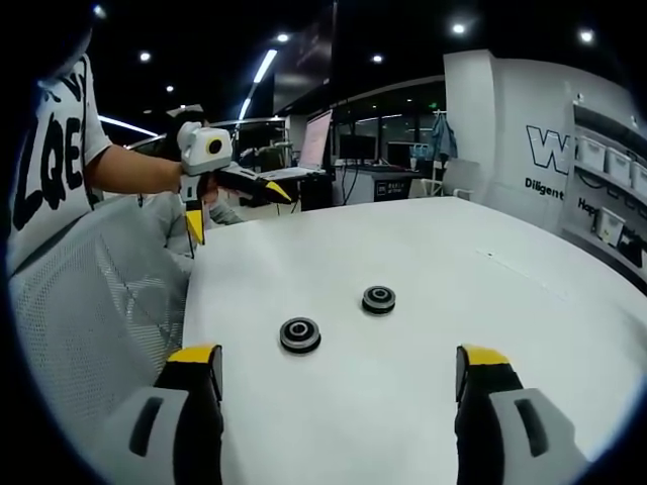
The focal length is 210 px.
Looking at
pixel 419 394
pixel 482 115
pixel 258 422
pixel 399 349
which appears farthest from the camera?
pixel 482 115

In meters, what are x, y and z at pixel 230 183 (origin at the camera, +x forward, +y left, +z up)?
(0.295, 0.156, 0.101)

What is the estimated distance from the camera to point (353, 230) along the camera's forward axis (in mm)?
518

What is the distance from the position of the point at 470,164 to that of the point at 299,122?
4025mm

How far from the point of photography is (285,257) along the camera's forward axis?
39.6cm

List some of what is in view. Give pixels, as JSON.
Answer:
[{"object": "wall carrying large lettering", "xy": [551, 151]}]

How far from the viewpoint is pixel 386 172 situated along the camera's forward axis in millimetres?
2076

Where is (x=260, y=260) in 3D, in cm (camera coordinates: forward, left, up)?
(38.4, 13.4, -2.1)

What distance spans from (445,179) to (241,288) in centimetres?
244.5

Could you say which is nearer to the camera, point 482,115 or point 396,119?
point 482,115

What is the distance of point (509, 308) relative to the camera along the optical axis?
23.4 centimetres

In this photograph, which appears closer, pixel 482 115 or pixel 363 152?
pixel 482 115

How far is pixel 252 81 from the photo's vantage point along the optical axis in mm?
2872

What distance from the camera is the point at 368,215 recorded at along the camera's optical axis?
632mm

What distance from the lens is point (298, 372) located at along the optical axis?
17.9cm

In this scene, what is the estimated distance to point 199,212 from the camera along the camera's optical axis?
0.835 ft

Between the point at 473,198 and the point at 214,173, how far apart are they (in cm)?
234.9

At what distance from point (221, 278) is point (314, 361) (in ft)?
0.731
